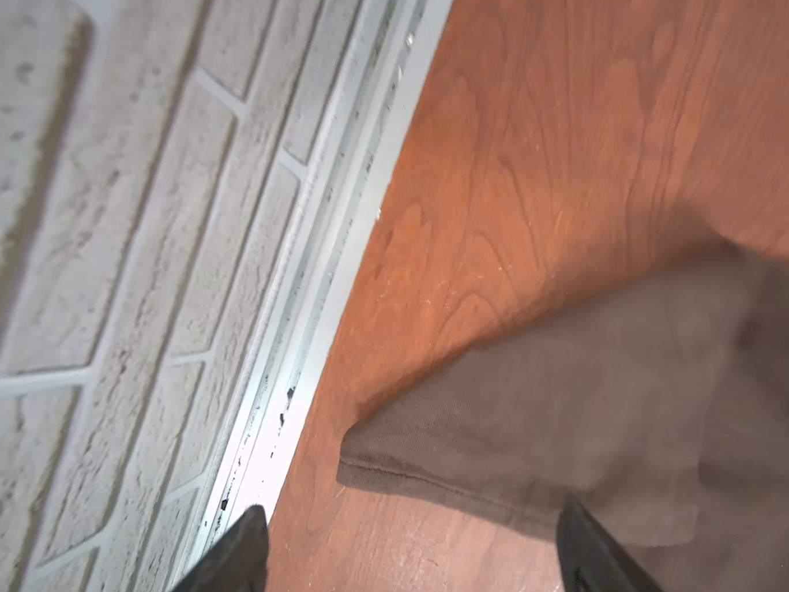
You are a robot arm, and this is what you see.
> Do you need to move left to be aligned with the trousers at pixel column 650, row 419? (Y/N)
N
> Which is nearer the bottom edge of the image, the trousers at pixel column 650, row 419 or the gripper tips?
the gripper tips
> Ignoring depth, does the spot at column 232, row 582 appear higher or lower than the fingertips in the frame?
lower
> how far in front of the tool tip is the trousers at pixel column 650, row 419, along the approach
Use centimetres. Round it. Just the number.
12
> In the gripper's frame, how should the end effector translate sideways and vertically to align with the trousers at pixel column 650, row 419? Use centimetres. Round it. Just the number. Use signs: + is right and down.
(15, 9)
